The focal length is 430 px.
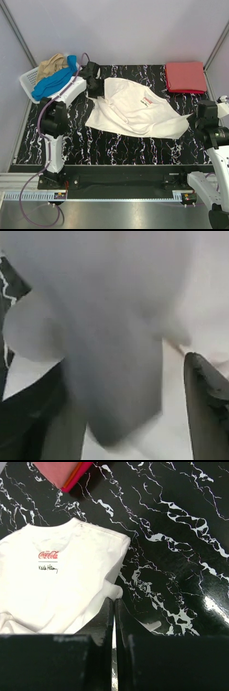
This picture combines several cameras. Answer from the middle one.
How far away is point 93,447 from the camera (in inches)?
10.77

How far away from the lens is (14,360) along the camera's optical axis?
0.236m

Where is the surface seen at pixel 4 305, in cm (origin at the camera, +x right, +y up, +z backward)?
(-5.6, 2.1, -22.3)

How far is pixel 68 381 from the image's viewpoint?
116 mm

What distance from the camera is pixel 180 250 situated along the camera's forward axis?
0.612ft

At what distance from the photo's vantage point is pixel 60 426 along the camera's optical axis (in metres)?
0.099

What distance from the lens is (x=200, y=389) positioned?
0.108 meters

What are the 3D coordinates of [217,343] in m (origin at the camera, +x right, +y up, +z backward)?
(0.049, 0.001, -0.203)

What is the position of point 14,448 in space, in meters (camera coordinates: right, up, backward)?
(-0.015, -0.016, -0.068)

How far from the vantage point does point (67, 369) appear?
123mm

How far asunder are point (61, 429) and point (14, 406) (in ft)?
0.040

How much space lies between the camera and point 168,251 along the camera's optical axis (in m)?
0.184

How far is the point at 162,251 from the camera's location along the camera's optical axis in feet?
0.601
